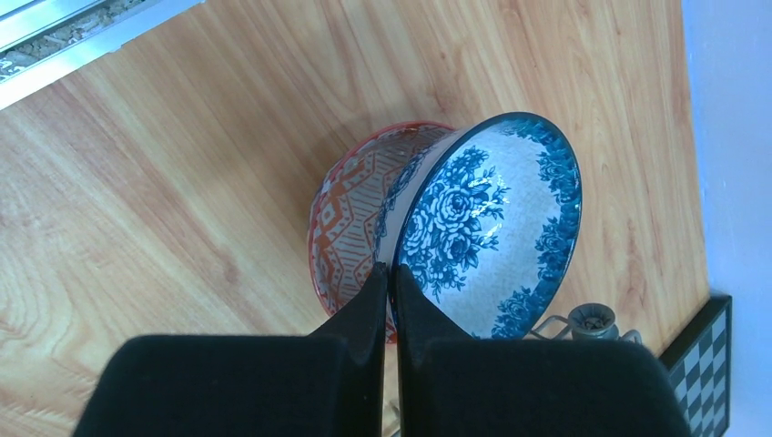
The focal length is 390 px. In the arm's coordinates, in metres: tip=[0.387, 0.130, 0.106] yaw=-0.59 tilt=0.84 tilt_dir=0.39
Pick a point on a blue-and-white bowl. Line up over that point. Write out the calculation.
Blue-and-white bowl: at (478, 225)
Going straight down, the gripper lands at: (363, 256)
Error right in the picture ~ 0.063 m
Error up in the picture ~ 0.008 m
Picture right, in the arm's axes = (cos(yaw), sin(yaw)) = (cos(-0.59), sin(-0.59)) = (0.831, -0.556)
Picture up, in the arm's axes = (-sin(yaw), cos(yaw)) = (0.556, 0.831)
Move = error right * picture right + error up * picture up = 0.063 * (0.831, -0.556) + 0.008 * (0.556, 0.831) = (0.057, -0.028) m
Goal = tip + move = (0.387, 0.130) + (0.057, -0.028) = (0.444, 0.102) m
Distance to move = sqrt(0.057**2 + (-0.028)**2) = 0.064 m
Lined up before the move (within 0.02 m)? 0.064 >= 0.02, so no
